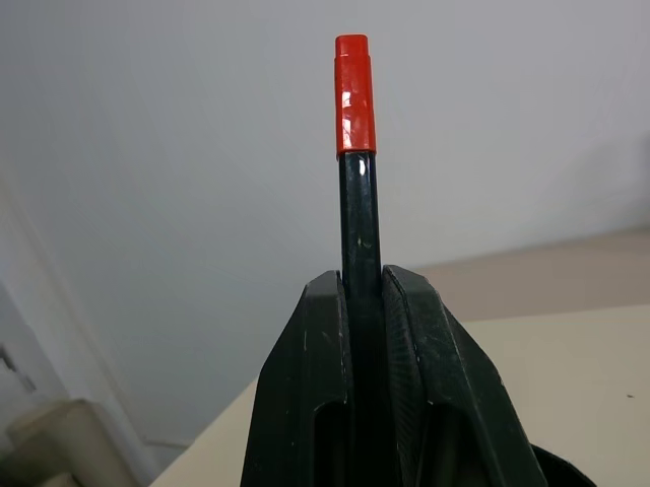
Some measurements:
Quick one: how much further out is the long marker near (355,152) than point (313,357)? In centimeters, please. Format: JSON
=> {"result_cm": 4.1}
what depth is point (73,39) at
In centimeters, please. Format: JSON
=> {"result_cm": 80.9}
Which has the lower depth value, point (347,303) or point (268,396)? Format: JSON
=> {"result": "point (268,396)"}
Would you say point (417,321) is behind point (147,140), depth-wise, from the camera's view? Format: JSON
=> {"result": false}
